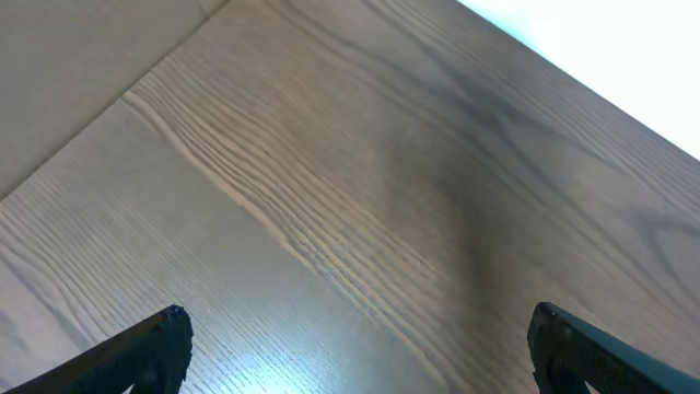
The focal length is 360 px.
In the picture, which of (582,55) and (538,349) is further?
(582,55)

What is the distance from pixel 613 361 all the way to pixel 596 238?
35.8cm

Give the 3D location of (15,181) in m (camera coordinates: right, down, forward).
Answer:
(-0.355, -0.018, 0.371)

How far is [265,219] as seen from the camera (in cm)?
36.5

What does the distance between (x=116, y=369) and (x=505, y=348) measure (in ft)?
1.13

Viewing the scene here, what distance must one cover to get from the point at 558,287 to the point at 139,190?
439 mm

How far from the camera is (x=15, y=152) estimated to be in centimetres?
36.1

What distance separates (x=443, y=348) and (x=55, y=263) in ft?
1.28

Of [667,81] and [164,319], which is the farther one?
[667,81]

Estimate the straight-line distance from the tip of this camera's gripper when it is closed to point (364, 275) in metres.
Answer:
0.26

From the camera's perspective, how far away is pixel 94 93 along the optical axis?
0.38m

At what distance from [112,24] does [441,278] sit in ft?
1.38

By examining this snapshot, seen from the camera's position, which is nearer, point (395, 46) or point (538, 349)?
point (538, 349)

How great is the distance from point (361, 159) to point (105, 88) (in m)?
0.29

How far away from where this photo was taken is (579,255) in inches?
14.00

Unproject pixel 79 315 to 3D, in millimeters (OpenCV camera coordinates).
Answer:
(-263, 113, 338)

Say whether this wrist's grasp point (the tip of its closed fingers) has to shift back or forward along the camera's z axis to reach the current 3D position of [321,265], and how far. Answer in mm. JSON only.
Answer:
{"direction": "forward", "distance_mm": 257}

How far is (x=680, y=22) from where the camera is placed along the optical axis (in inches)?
11.71

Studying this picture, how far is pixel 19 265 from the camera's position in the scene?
0.35 metres

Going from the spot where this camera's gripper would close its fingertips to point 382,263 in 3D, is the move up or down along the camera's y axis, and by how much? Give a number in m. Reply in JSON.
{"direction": "down", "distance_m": 0.031}

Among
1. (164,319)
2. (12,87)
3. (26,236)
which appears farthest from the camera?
(26,236)

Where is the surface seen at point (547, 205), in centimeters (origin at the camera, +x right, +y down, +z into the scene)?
(20.4, 0.8, 36.9)

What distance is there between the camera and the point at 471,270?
35.1 cm

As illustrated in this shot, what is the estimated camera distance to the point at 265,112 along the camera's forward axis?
15.65 inches

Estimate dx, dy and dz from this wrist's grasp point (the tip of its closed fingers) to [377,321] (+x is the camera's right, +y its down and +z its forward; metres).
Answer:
(0.025, 0.084, 0.243)

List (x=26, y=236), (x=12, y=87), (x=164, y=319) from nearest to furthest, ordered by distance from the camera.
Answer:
(x=164, y=319), (x=12, y=87), (x=26, y=236)

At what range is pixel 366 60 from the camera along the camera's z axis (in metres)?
0.42
